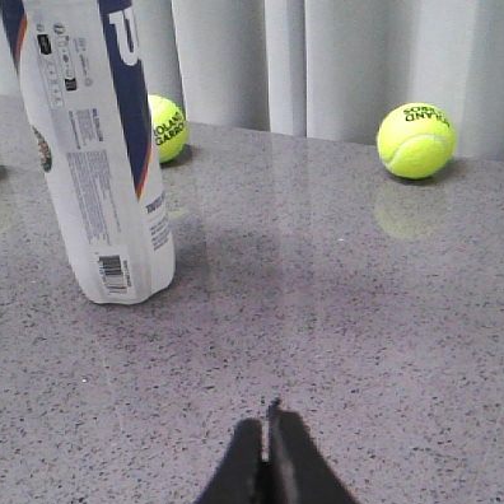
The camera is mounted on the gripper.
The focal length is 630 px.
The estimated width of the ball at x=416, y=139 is 6.8 centimeters.
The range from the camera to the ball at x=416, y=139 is 55.2 centimeters.
